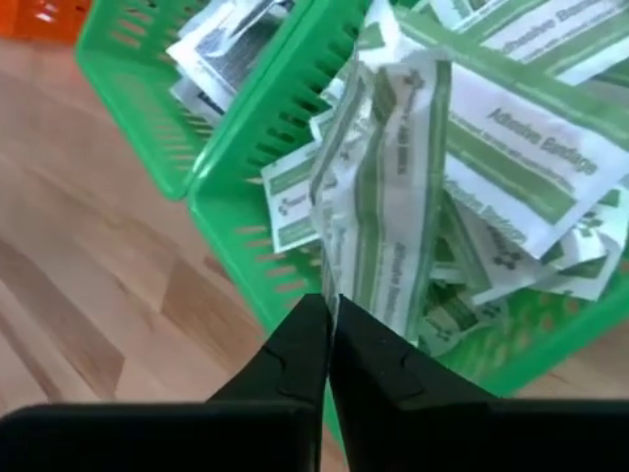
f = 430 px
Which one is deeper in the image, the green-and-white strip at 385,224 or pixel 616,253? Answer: green-and-white strip at 385,224
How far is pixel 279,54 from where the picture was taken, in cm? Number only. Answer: 13.4
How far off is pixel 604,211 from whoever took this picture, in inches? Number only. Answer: 3.8
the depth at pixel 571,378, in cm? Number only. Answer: 14.1
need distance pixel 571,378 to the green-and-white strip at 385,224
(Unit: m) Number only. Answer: 0.081
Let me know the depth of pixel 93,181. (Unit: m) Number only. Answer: 0.292
